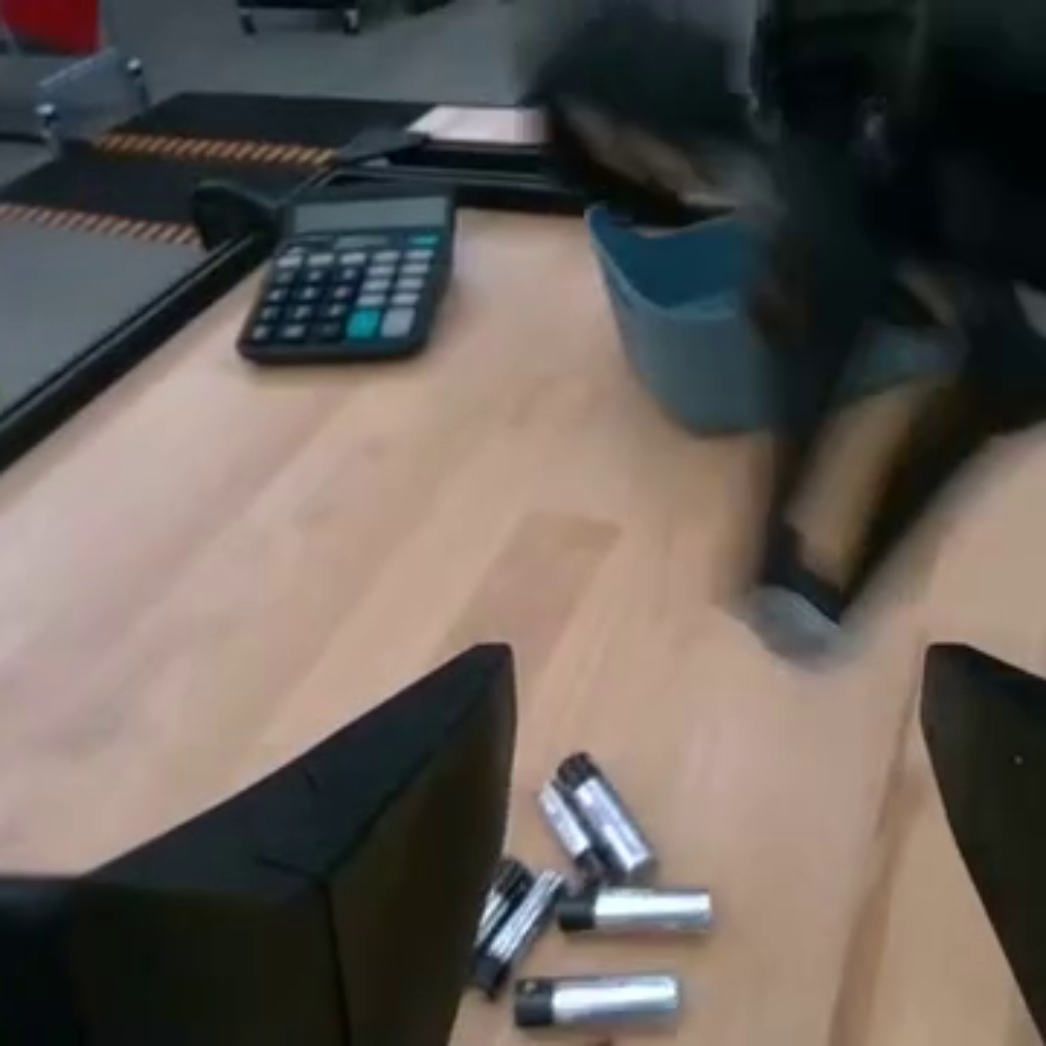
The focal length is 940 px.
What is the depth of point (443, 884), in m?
0.079
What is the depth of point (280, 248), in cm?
62.3
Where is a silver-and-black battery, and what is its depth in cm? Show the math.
Position in the image: (602, 809)
Edges: (571, 756), (643, 882)
Apparent size = √((643 − 571)² + (882 − 756)²) = 145 px
Actual size ≈ 5.1 cm
Depth = focal length × actual size / apparent size = 940 × 5.1 / 145 = 33.1 cm
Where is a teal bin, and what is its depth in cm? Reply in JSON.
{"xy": [678, 271], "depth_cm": 53.7}
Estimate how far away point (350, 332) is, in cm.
56.2
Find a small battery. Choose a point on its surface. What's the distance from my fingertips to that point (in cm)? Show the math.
Where the fingertips would meet: at (726, 699), depth ≈ 11.0 cm
Small battery: at (556, 1000), depth ≈ 28.1 cm
Forward = object depth − fingertip depth = 28.1 − 11.0 = 17.1 cm
Right of the fingertips ≈ -3.5 cm
Down from the fingertips ≈ 12.1 cm
Total distance = √(forward² + right² + down²) = √(17.1² + (-3.5)² + 12.1²) = 21.2 cm
